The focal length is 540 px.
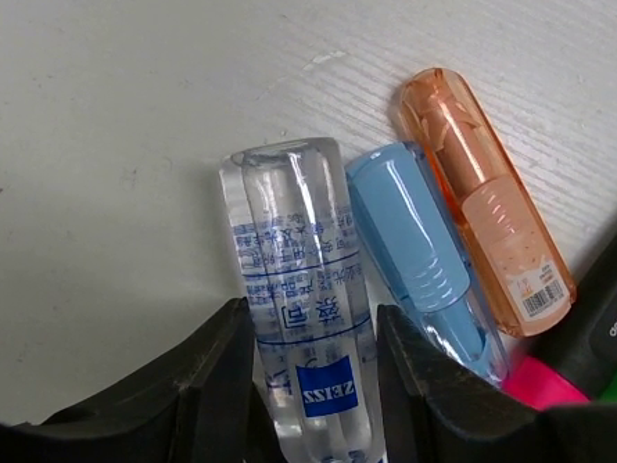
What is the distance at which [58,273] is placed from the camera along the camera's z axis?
0.152 metres

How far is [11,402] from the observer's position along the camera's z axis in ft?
0.499

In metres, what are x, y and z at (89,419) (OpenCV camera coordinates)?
(-0.029, 0.025, 0.072)

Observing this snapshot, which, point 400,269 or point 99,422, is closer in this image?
point 99,422

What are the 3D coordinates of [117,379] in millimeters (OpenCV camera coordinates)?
(-54, 42, 155)

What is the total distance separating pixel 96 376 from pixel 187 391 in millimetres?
81

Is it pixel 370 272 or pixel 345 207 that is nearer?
pixel 345 207

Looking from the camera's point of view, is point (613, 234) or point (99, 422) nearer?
point (99, 422)

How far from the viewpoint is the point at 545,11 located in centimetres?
16.8

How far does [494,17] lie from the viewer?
0.165 meters

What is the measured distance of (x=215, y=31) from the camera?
0.155 m

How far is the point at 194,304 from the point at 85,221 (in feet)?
0.123

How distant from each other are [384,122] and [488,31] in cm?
4.4

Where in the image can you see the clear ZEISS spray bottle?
[294, 247]

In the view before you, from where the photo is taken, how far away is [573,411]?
33 millimetres

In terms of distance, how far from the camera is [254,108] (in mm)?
157

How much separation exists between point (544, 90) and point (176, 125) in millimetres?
113

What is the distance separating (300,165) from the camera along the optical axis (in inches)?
5.30
